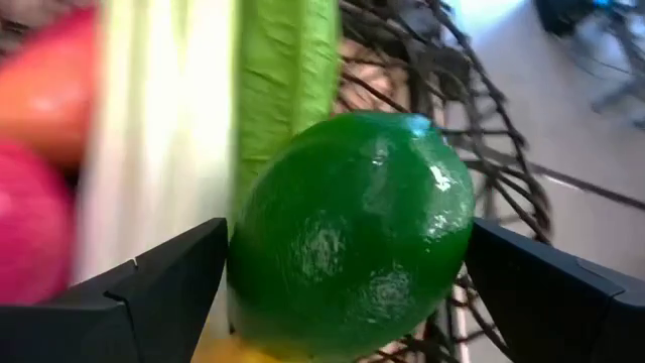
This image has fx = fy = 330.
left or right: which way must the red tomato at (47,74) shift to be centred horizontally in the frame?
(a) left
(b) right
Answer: b
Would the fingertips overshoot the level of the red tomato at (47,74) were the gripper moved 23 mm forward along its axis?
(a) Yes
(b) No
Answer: b
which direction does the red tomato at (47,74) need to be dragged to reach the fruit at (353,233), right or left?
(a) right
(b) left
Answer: a
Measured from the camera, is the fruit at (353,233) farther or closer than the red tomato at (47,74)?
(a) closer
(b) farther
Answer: a
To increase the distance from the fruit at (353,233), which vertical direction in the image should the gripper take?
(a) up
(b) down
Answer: b
